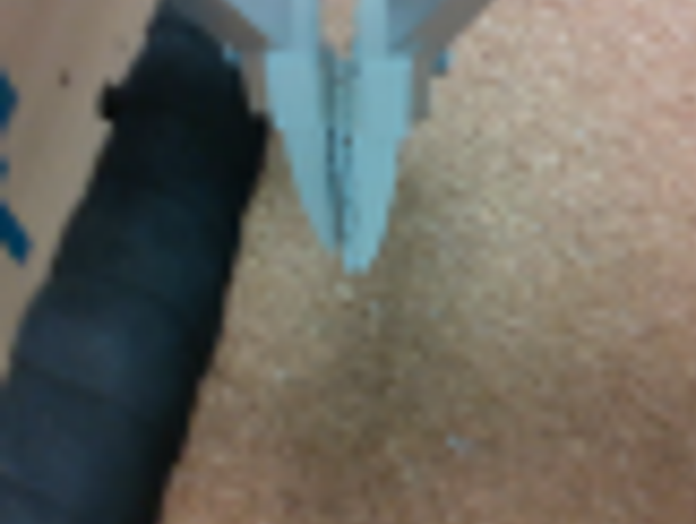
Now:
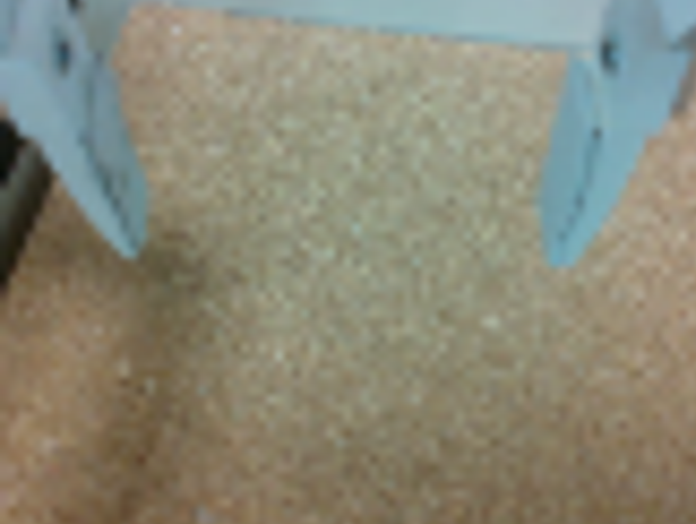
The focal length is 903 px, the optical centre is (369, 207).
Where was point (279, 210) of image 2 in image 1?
[491, 121]
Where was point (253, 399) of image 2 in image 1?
[490, 319]
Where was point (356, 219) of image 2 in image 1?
[578, 121]
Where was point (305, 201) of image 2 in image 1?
[517, 109]
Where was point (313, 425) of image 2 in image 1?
[562, 344]
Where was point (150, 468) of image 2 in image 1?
[389, 396]
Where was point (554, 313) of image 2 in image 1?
out of view
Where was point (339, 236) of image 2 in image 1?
[561, 141]
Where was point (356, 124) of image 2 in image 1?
[564, 22]
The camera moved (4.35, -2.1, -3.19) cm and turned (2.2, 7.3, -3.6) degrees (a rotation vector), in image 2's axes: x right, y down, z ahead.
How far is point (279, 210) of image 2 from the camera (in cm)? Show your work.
In image 1: (491, 121)
Lens distortion: small
Without the rotation = (491, 121) rotated by (-2.2, -7.3, 3.6) degrees = (379, 161)
Parallax in x = 379 - 279 = 100 px
Pixels from centre = 379 - 369 = 10 px
Depth = (focal length × move right - pixels from centre × move ahead) / parallax = (903 × 4.35 - 10 × (-3.19)) / 100 = (3928.05 - (-31.9)) / 100 = 3959.95 / 100 = 39.6 cm
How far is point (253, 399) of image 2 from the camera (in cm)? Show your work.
In image 1: (490, 319)
Lens distortion: small
Without the rotation = (490, 319) rotated by (-2.2, -7.3, 3.6) degrees = (366, 357)
Parallax in x = 366 - 253 = 113 px
Pixels from centre = 366 - 369 = -3 px
Depth = (focal length × move right - pixels from centre × move ahead) / parallax = (903 × 4.35 - (-3) × (-3.19)) / 113 = (3928.05 - 9.57) / 113 = 3918.48 / 113 = 34.7 cm
